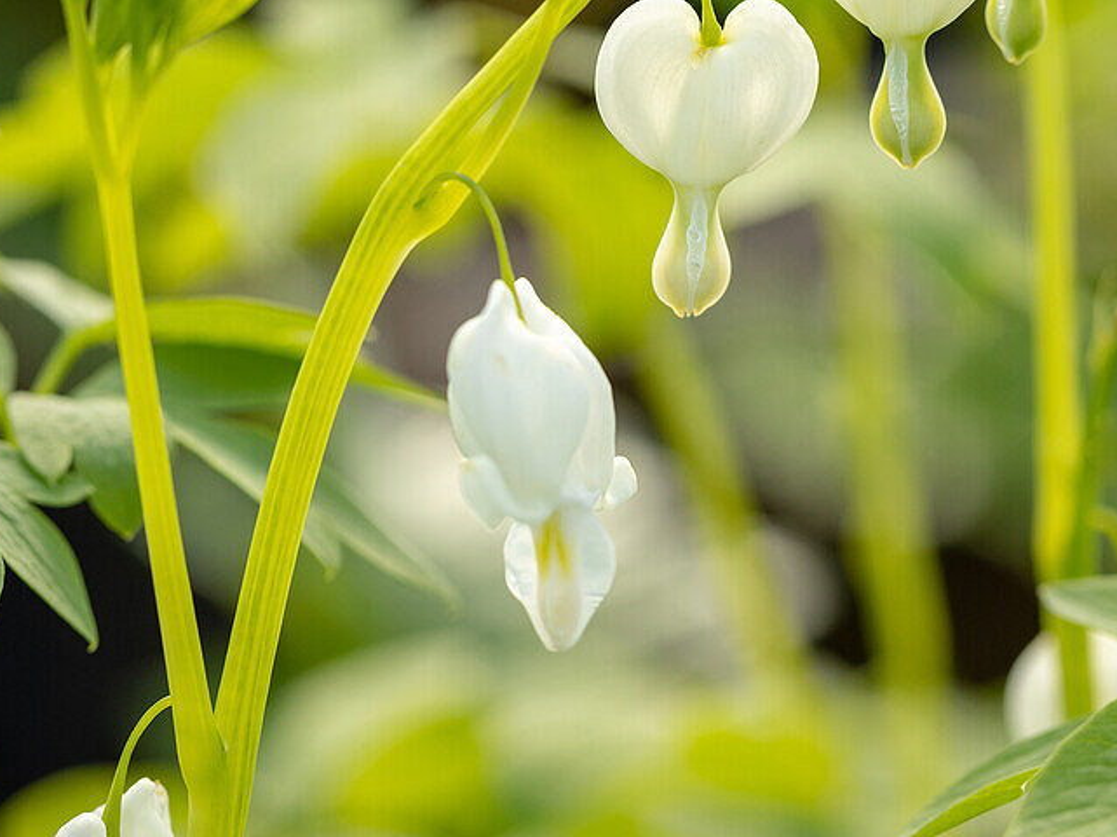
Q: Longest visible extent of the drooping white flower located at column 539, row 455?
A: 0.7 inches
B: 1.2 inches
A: B
